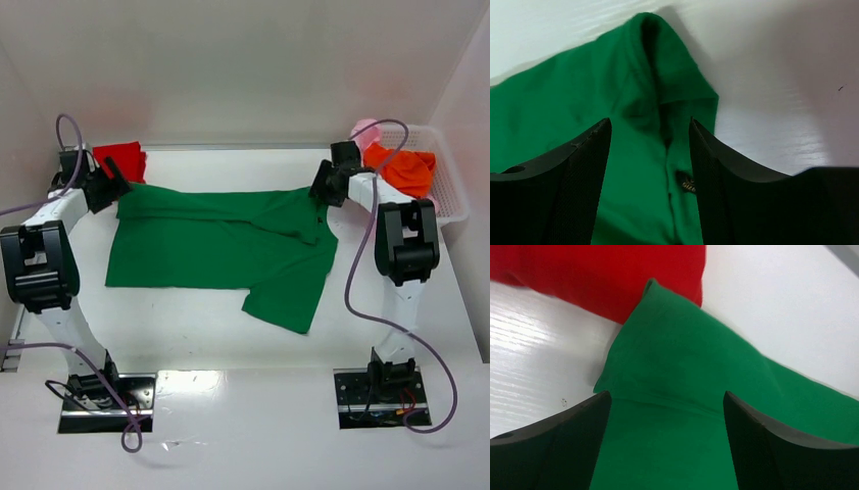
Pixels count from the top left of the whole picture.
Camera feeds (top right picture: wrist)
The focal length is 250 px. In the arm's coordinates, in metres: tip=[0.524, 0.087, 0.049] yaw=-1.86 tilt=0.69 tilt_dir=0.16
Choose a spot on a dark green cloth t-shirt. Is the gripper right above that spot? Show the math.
Dark green cloth t-shirt: at (576, 100)
Where the gripper would land: (658, 116)
Error right in the image ≈ -0.065 m
Error up in the image ≈ 0.004 m
Image right, in the arm's axes = (cos(yaw), sin(yaw)) = (cos(-1.86), sin(-1.86)) = (-0.285, -0.958)
Image up, in the arm's axes = (-sin(yaw), cos(yaw)) = (0.958, -0.285)
Move = error right × image right + error up × image up = -0.065 × (-0.285, -0.958) + 0.004 × (0.958, -0.285) = (0.022, 0.061) m
Target = tip + move = (0.524, 0.087) + (0.022, 0.061) = (0.546, 0.148) m
Distance to move = √(0.022² + 0.061²) = 0.065 m
Lined up (within 0.02 m)? 0.065 ≥ 0.02, so no
